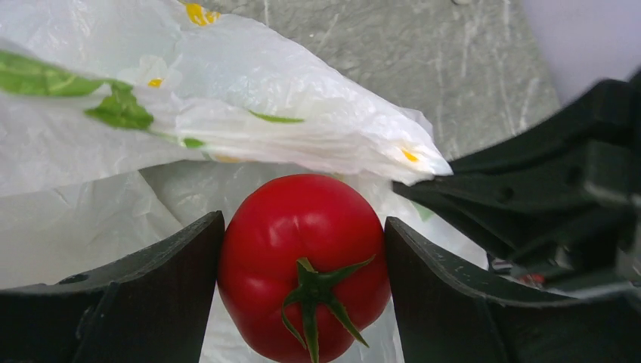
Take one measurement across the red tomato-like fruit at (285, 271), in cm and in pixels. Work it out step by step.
True size ≈ 6.6 cm
Edges: (218, 280), (384, 259)
Size in pixels = √((384 - 218)² + (280 - 259)²) = 167 px
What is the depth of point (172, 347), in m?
0.094
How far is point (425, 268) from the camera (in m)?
0.093
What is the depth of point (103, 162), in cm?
21.0
